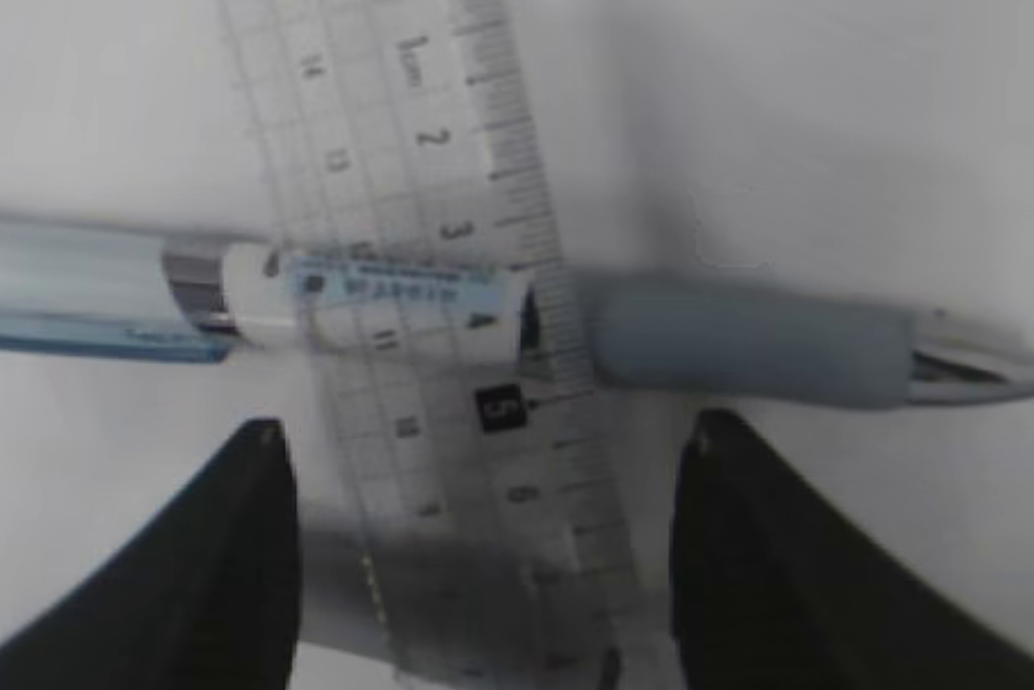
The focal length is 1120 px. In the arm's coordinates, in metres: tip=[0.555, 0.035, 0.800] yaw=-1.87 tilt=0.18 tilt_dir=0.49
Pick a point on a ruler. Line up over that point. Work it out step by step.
Ruler: pixel (437, 323)
Where the gripper would land: (483, 425)
Offset right in the picture ≈ -0.005 m
Offset up in the picture ≈ 0.013 m
Picture right, in the arm's axes = (cos(yaw), sin(yaw)) = (cos(-1.87), sin(-1.87)) = (-0.295, -0.956)
Picture up, in the arm's axes = (-sin(yaw), cos(yaw)) = (0.956, -0.295)
Move = offset right · picture right + offset up · picture up = -0.005 · (-0.295, -0.956) + 0.013 · (0.956, -0.295) = (0.014, 0.001) m
New position = tip + move = (0.555, 0.035) + (0.014, 0.001) = (0.569, 0.036) m
Distance to move = √(0.014² + 0.001²) = 0.014 m
Lined up to begin with (within 0.02 m)? 0.014 < 0.02, so yes
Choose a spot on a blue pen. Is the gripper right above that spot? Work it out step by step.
Blue pen: pixel (393, 314)
Where the gripper would land: (483, 425)
Offset right in the picture ≈ -0.009 m
Offset up in the picture ≈ 0.014 m
Picture right, in the arm's axes = (cos(yaw), sin(yaw)) = (cos(-1.87), sin(-1.87)) = (-0.295, -0.956)
Picture up, in the arm's axes = (-sin(yaw), cos(yaw)) = (0.956, -0.295)
Move = offset right · picture right + offset up · picture up = -0.009 · (-0.295, -0.956) + 0.014 · (0.956, -0.295) = (0.016, 0.004) m
New position = tip + move = (0.555, 0.035) + (0.016, 0.004) = (0.571, 0.039) m
Distance to move = √(0.016² + 0.004²) = 0.016 m
Lined up (within 0.02 m)? 0.016 < 0.02, so yes
